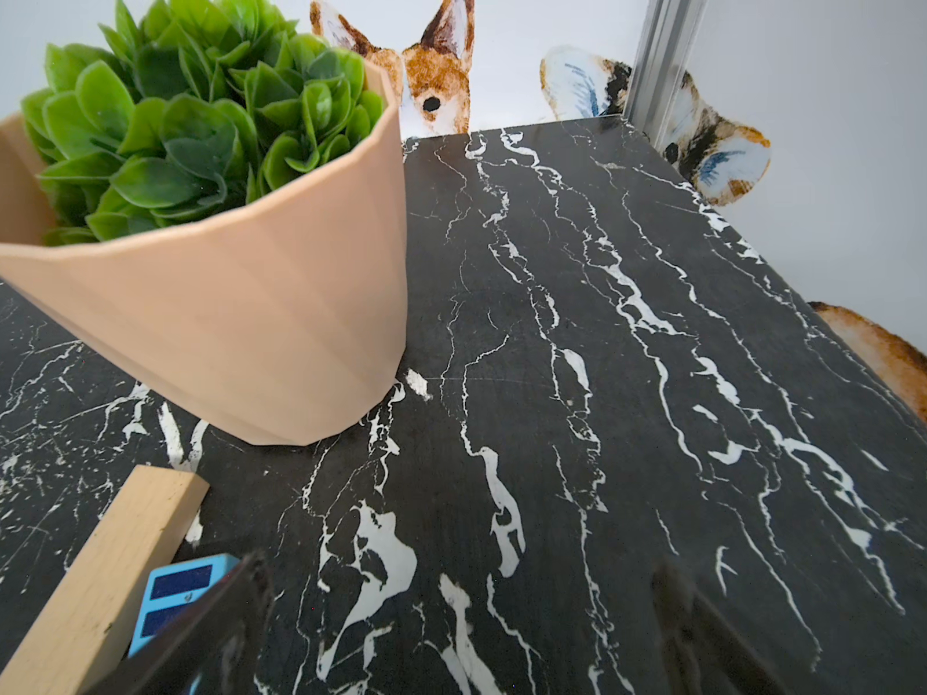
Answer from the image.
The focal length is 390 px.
How far should the hand move laterally to line up with the plain wooden bar seen at (102, 577) in inches? A rough figure will do.
Answer:
5 in left
What's the end-effector-frame vertical offset between the gripper's line and the plain wooden bar seen at (102, 577) in inches? A rough figure will do.
Answer:
2 in down
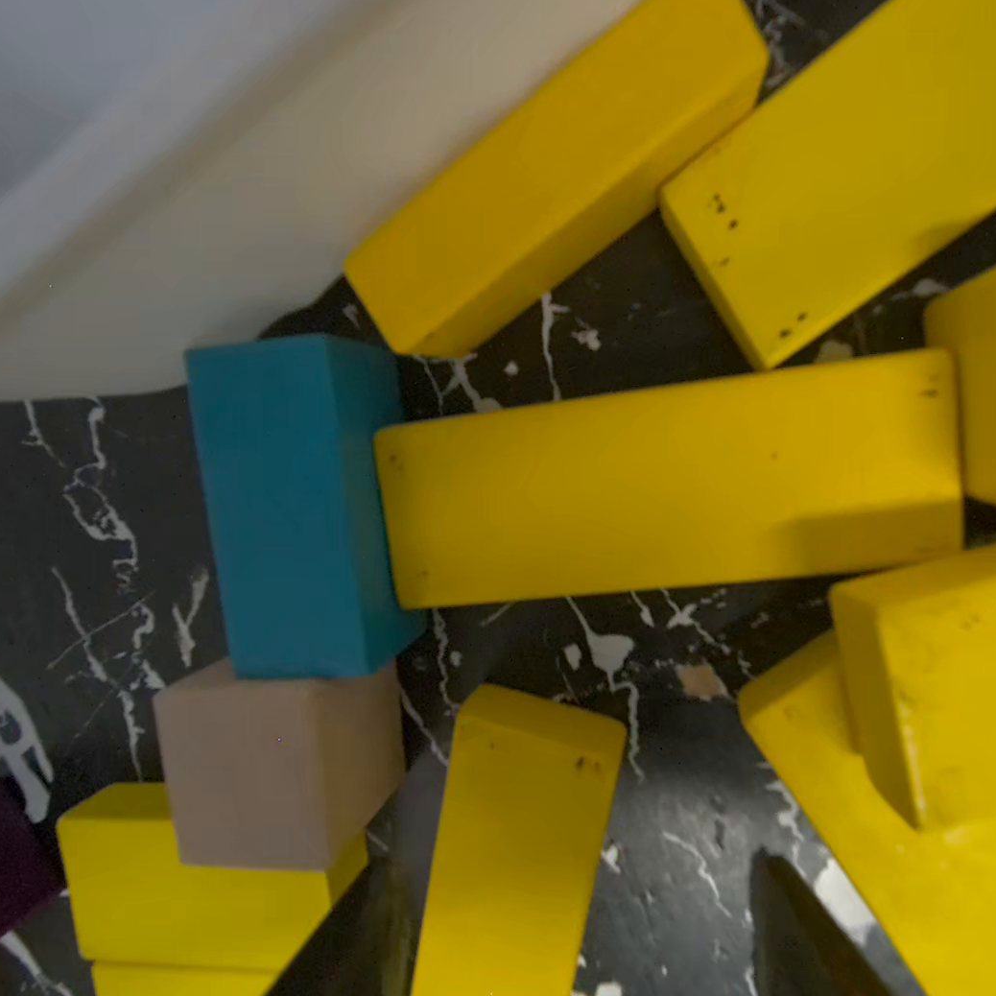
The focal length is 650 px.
How far should the hand move laterally to line up with the tan cube in inches? A rough figure will do.
Answer:
2 in left
What's the end-effector-frame vertical offset between the gripper's line and the teal block in inches? A rough figure will do.
Answer:
2 in up
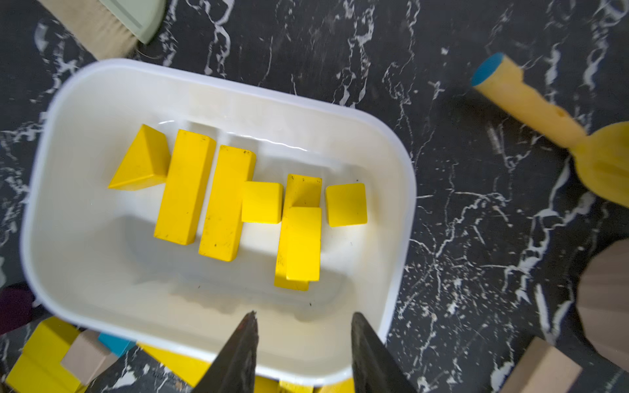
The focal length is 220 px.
How far should the hand move laterally to line up with the yellow scoop seen at (530, 105) in inches? A rough figure will do.
Answer:
7 in right
What's the end-effector-frame vertical offset between the gripper's line and the yellow scoop seen at (530, 105) in inches? A rough figure will do.
Answer:
3 in up
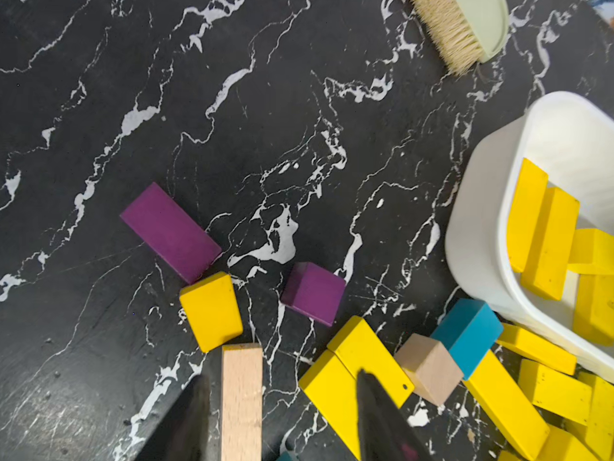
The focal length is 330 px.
How far should the hand move laterally to line up with the yellow bars in inches? A rough figure will do.
Answer:
7 in right
What's the end-effector-frame vertical offset between the gripper's line and the yellow bars in inches? A rough figure will do.
Answer:
6 in down
